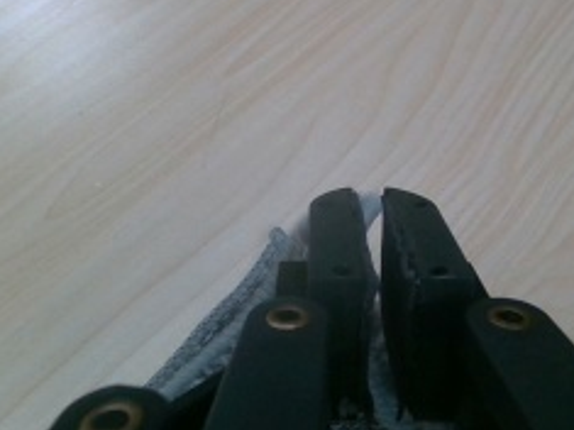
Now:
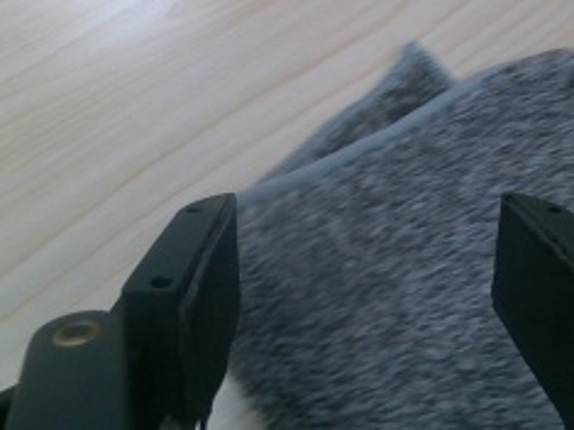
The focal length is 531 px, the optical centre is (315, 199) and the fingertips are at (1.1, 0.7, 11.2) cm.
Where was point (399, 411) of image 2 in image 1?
out of view
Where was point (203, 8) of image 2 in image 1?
[83, 204]
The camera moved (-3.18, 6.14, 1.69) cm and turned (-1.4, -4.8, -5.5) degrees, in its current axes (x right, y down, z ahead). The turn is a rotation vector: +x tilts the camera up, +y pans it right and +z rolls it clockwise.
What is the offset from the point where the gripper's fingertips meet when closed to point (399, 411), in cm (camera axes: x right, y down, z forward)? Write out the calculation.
Same point in image 1: out of view, so can't triangulate
Estimated depth ≈ 13.8 cm
Right of the camera = (x − centre x) × depth ÷ focal length = (399 − 315) × 13.8 ÷ 531 = 2.2 cm
Down from the camera = (y − centre y) × depth ÷ focal length = (411 − 199) × 13.8 ÷ 531 = 5.5 cm
From the fingertips = (right, down, depth) − fingertips = (2.2, 5.5, 13.8) − (1.1, 0.7, 11.2) = (1.1, 4.8, 2.6) cm
Between the fingers? no
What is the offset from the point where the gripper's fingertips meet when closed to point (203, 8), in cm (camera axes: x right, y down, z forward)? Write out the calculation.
Same point in image 1: (83, 204)
Lens distortion: small
Corrected for the turn = (83, 204) rotated by (1.4, 4.8, 5.5) degrees = (135, 172)
Parallax in y = 172 − 8 = 164 px
Pixels from centre = 172 − 199 = -27 px
Depth = (focal length × move down − pixels from centre × move ahead) ÷ parallax = (531 × 6.14 − (-27) × 1.69) ÷ 164 = (3260.34 − (-45.63)) ÷ 164 = 3305.97 ÷ 164 = 20.2 cm
Right of the camera = (x − centre x) × depth ÷ focal length = (203 − 315) × 20.2 ÷ 531 = -4.3 cm
Down from the camera = (y − centre y) × depth ÷ focal length = (8 − 199) × 20.2 ÷ 531 = -7.3 cm
From the fingertips = (right, down, depth) − fingertips = (-4.3, -7.3, 20.2) − (1.1, 0.7, 11.2) = (-5.4, -8.0, 9.0) cm
Between the fingers? no
